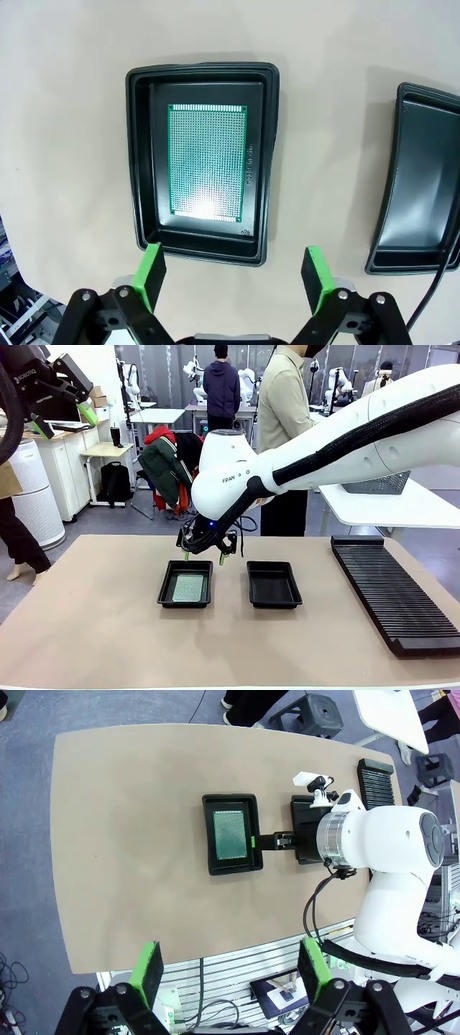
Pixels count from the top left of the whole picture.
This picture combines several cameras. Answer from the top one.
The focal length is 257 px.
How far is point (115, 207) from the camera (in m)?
0.295
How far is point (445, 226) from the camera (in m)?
0.225
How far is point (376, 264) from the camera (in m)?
0.227
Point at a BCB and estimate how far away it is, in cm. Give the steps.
Location: (209, 159)
Endpoints: (204, 218), (207, 105)
Span in the image = √((207 − 204)² + (218 − 105)²) = 113 px
Actual span ≈ 11.9 cm
Distance from the camera = focal length × actual span / span in the image = 257 × 11.9 / 113 = 27.1 cm
